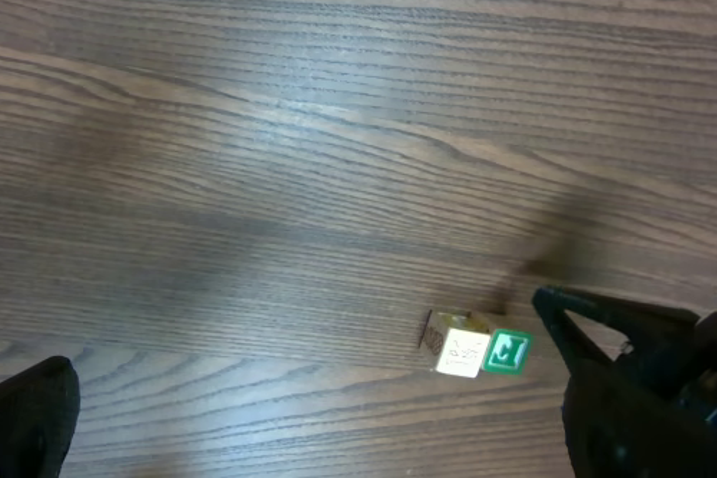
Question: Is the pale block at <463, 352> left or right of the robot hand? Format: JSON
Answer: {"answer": "right"}

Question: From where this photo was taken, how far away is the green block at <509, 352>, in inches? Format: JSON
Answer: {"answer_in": 11.9}

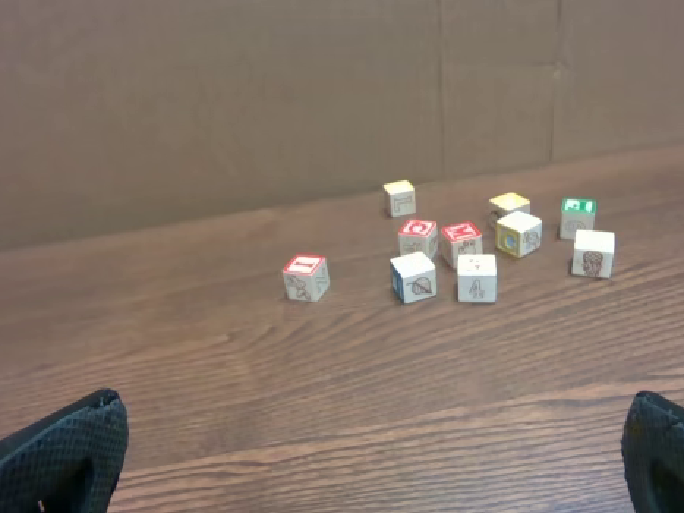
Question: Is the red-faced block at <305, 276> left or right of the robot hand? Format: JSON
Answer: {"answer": "left"}

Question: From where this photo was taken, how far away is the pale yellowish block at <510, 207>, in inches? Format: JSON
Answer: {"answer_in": 18.6}

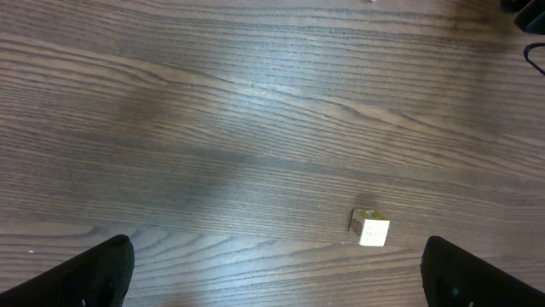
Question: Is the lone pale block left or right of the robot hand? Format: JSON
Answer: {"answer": "right"}

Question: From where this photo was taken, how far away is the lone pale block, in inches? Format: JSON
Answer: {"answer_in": 11.6}

